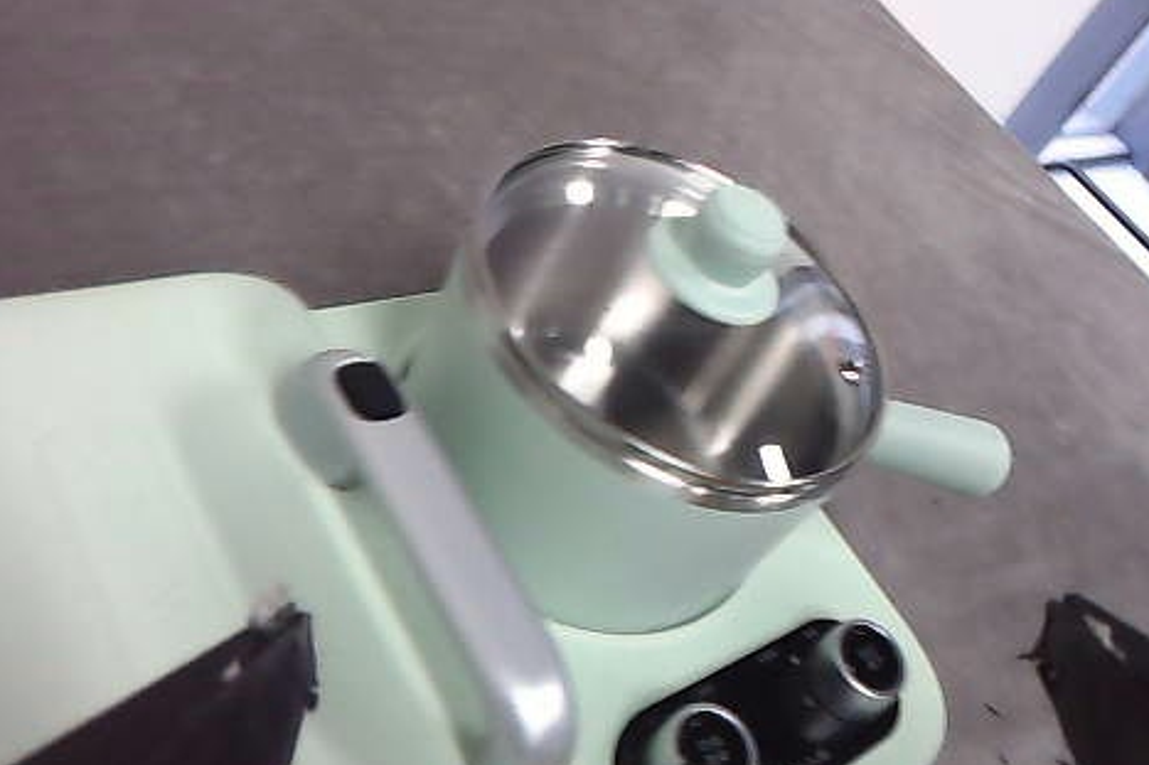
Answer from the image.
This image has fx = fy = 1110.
The longest side of the lid is approximately 15.0 centimetres.
The distance from the camera to the lid comes out to 35.2 centimetres.
